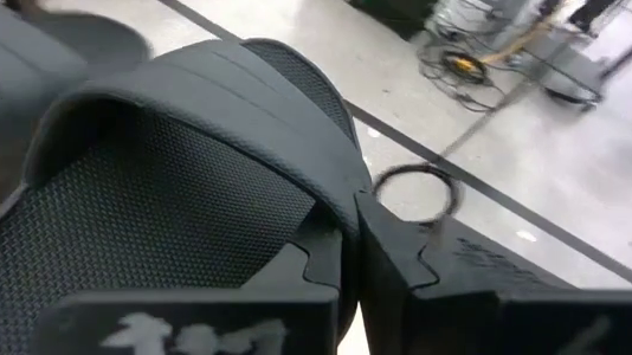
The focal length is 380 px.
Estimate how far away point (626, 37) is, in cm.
291.6
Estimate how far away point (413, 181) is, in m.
1.44
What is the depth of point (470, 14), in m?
2.31
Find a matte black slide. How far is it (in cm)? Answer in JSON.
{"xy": [195, 173], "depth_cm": 12.3}
